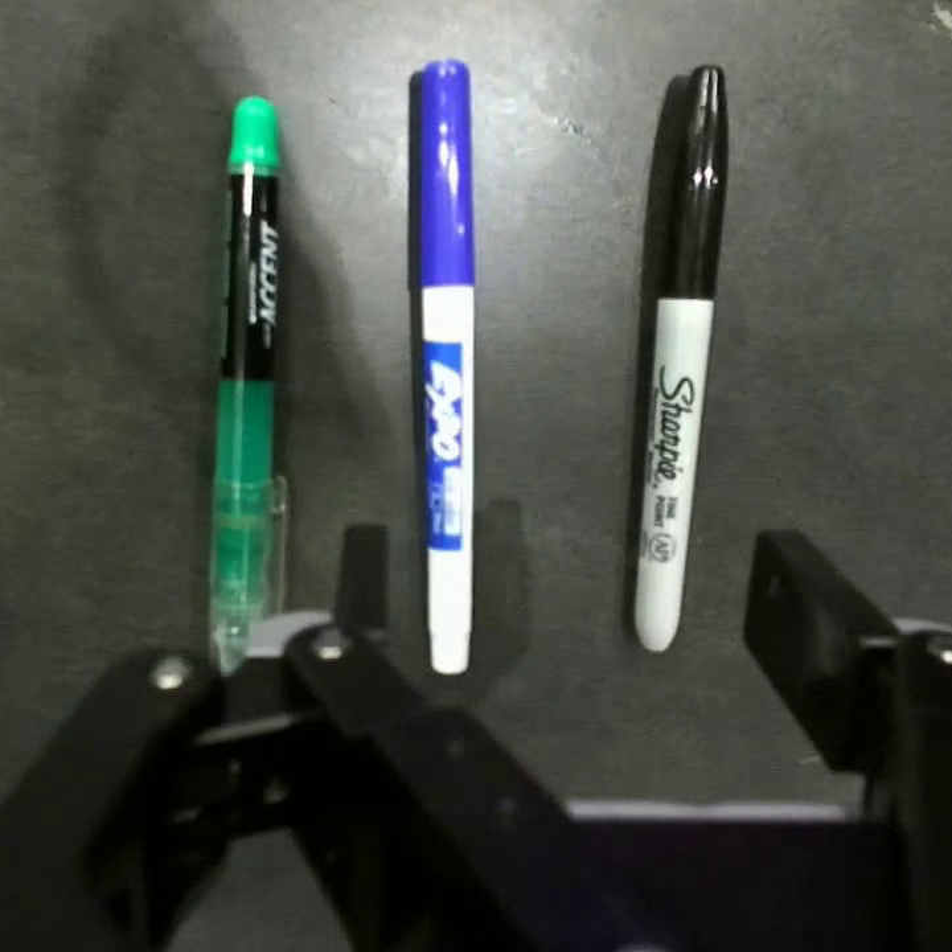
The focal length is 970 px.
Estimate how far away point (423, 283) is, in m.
0.206
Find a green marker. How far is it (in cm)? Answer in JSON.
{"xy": [245, 397], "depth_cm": 20.3}
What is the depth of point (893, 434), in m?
0.249
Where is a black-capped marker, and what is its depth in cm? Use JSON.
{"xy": [681, 360], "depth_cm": 22.0}
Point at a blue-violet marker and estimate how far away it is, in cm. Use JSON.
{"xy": [450, 370], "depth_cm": 20.6}
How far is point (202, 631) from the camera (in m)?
0.221
